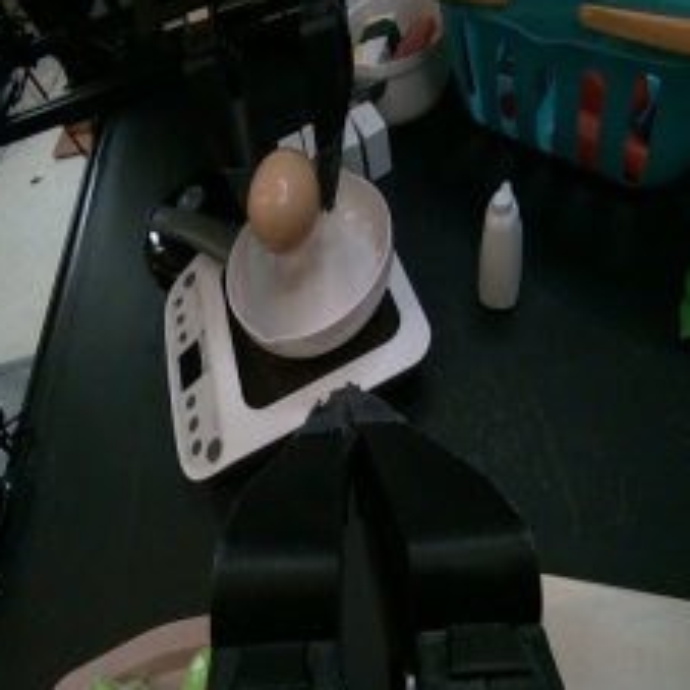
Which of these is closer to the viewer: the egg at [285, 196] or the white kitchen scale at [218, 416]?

The egg is nearer the lens.

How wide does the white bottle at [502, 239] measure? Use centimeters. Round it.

2 cm or so.

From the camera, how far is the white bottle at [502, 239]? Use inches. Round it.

12 in or so.

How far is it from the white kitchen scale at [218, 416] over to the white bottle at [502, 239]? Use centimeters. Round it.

Around 20 cm.

